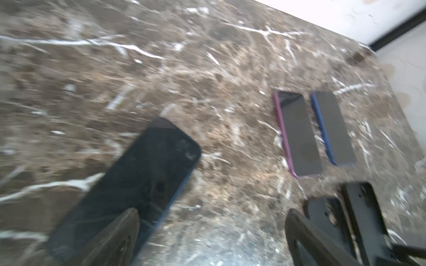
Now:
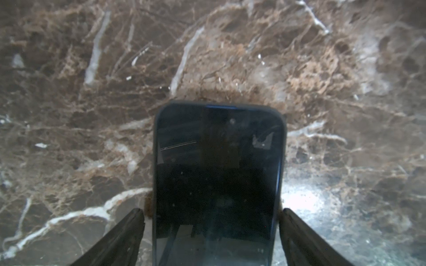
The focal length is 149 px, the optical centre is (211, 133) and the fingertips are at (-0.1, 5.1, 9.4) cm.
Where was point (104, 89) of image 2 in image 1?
[117, 113]
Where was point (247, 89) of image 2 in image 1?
[189, 131]
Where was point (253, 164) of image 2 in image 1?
[180, 163]
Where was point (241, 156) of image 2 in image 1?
[177, 156]
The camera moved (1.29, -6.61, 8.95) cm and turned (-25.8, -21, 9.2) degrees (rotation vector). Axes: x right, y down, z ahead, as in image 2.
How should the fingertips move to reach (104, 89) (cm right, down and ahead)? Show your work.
Same point in image 1: (117, 113)
Lens distortion: small
Without the rotation = (117, 113) rotated by (25.8, 21, -9.2) degrees = (167, 56)
Parallax in x = 167 − 104 = 63 px
Pixels from centre = 167 − 211 = -44 px
Depth = (focal length × move right − pixels from centre × move ahead) / parallax = (149 × 1.29 − (-44) × 8.95) / 63 = (192.21 − (-393.8)) / 63 = 586.01 / 63 = 9.3 cm
Right of the camera = (x − centre x) × depth / focal length = (104 − 211) × 9.3 / 149 = -6.7 cm
Down from the camera = (y − centre y) × depth / focal length = (89 − 133) × 9.3 / 149 = -2.7 cm
From the fingertips = (right, down, depth) − fingertips = (-6.7, -2.7, 9.3) − (-0.1, 5.1, 9.4) = (-6.6, -7.8, -0.1) cm
Is that point where the fingertips would close? no
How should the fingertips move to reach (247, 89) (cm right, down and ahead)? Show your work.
Same point in image 1: (189, 131)
Lens distortion: small, but non-square pixels can throw off triangulation
Depth ≈ 9.1 cm
Right of the camera ≈ 2.2 cm
Down from the camera ≈ -2.5 cm
From the fingertips = (right, down, depth) − fingertips = (2.2, -2.5, 9.1) − (-0.1, 5.1, 9.4) = (2.3, -7.6, -0.3) cm
Is that point where the fingertips would close? no
